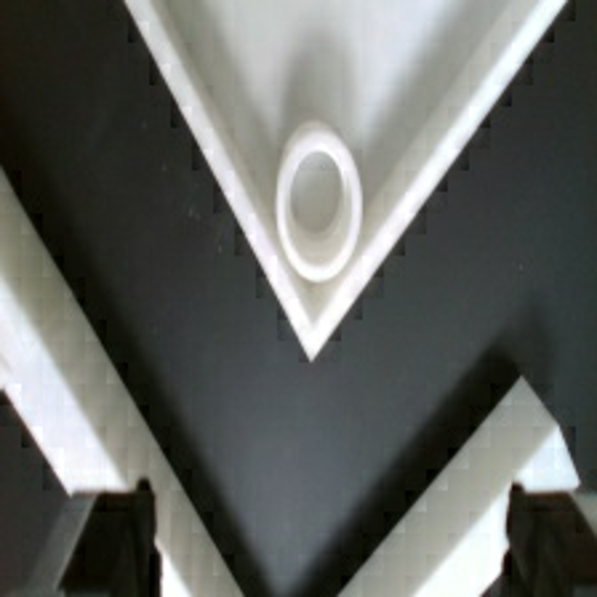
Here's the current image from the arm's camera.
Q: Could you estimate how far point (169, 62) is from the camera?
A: Its depth is about 5.8 in.
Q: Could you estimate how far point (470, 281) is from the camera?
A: Its depth is about 7.6 in.
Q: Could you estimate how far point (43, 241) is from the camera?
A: Its depth is about 7.2 in.
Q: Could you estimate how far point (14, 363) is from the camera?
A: Its depth is about 6.5 in.
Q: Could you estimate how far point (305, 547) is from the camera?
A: Its depth is about 8.4 in.
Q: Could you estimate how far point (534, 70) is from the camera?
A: Its depth is about 7.1 in.
